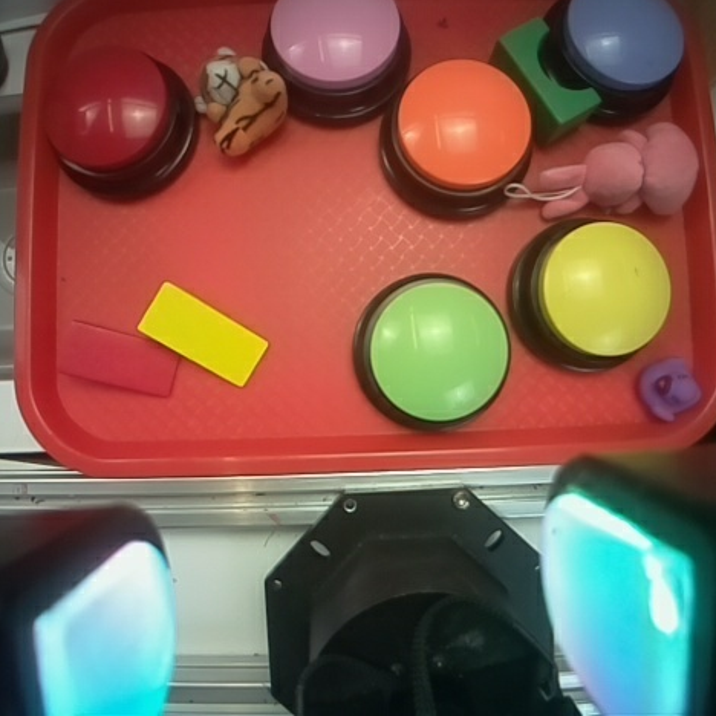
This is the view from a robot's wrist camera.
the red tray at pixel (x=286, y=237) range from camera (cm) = 29
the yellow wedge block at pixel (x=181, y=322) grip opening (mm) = 30
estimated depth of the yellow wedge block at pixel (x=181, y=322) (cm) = 27
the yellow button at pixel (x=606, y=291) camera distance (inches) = 10
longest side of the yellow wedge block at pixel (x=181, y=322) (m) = 0.06
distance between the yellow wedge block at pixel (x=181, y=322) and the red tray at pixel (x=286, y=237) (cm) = 8
